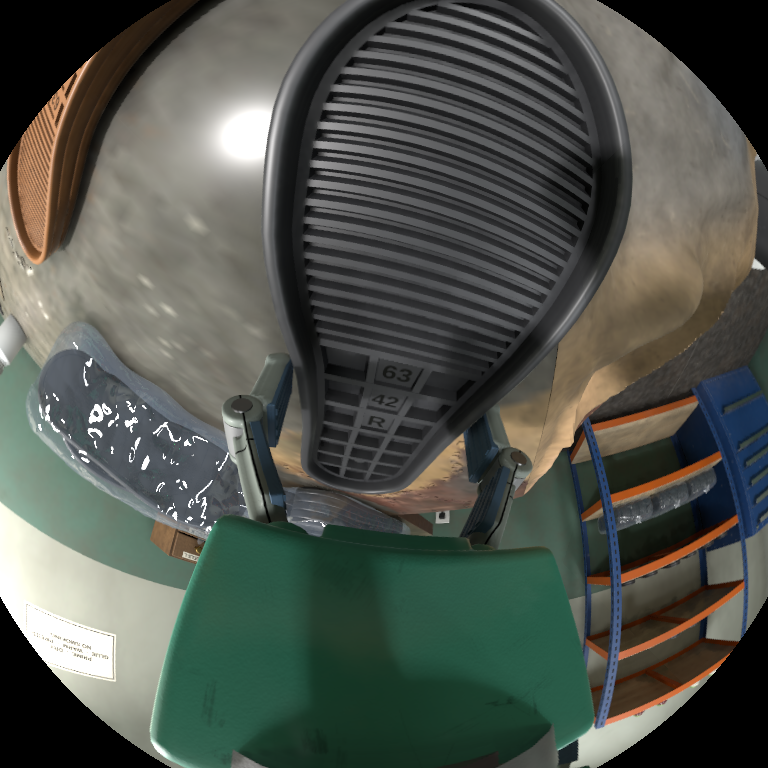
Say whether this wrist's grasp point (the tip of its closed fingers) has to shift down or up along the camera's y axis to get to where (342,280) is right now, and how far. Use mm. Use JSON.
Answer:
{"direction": "up", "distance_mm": 42}

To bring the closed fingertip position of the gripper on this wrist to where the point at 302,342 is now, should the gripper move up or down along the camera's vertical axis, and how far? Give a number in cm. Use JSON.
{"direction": "up", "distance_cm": 2.4}

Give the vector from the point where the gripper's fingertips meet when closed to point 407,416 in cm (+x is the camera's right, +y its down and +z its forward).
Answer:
(1.2, 0.8, 0.6)

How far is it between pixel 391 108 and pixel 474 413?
11.5 centimetres

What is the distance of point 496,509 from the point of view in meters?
0.070

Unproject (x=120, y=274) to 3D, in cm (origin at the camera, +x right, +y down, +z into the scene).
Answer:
(-16.5, -6.9, 9.6)

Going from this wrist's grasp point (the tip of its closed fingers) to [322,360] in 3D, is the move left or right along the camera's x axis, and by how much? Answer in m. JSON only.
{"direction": "left", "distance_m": 0.026}

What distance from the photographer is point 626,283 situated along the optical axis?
0.109 m

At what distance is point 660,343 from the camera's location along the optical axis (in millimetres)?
148

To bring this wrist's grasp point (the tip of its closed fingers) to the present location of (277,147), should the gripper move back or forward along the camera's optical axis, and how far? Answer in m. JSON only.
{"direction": "back", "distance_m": 0.085}

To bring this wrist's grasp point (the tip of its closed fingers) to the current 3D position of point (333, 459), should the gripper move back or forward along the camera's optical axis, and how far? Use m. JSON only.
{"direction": "forward", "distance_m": 0.061}

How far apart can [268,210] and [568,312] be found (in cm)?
9.4

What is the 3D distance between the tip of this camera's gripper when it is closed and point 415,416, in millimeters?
19

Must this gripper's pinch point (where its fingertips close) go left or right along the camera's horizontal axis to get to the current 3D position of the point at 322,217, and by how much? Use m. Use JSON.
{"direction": "left", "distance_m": 0.018}

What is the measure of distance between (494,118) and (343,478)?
0.230 meters

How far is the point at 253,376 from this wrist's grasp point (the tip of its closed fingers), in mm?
94

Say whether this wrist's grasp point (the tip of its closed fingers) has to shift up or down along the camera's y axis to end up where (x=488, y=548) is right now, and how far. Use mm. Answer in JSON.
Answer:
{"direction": "down", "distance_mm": 34}

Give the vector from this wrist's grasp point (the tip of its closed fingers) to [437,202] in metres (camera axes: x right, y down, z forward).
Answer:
(0.015, -0.058, -0.067)

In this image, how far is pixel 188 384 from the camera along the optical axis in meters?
0.179

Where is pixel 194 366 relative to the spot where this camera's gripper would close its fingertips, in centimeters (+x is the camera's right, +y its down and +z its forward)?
(-13.9, -2.1, 3.2)
